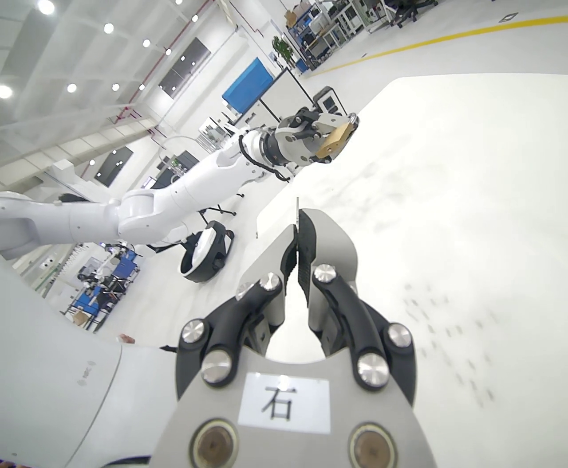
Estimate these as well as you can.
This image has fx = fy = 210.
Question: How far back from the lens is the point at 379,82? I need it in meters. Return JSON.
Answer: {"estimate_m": 2.569}

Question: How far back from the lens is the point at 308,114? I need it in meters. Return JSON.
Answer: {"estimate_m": 0.275}

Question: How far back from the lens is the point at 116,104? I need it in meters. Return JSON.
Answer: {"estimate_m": 4.807}

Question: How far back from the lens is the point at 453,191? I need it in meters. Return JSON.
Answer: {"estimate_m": 0.272}

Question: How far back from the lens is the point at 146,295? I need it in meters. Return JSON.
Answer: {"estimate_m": 3.890}

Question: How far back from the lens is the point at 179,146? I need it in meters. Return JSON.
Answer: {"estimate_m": 5.542}

